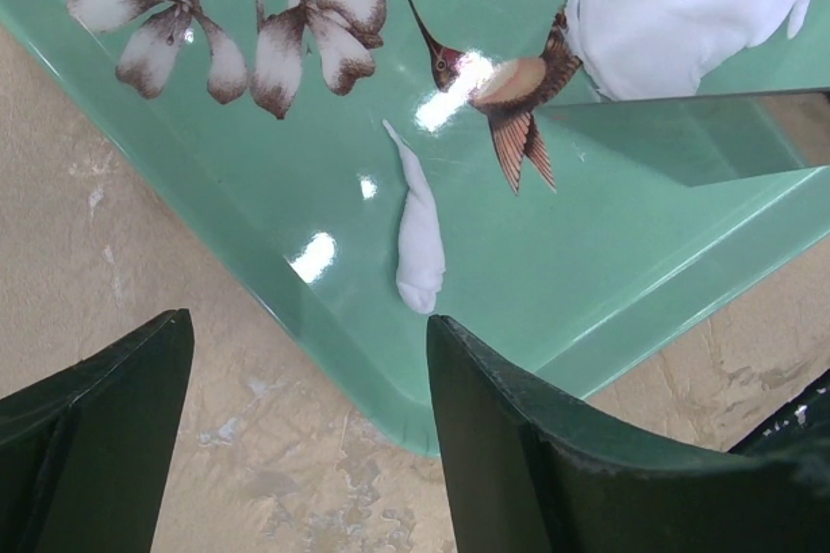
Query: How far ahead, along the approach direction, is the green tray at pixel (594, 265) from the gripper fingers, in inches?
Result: roughly 2.1in
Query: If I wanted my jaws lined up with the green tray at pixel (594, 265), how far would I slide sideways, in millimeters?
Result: right: 103mm
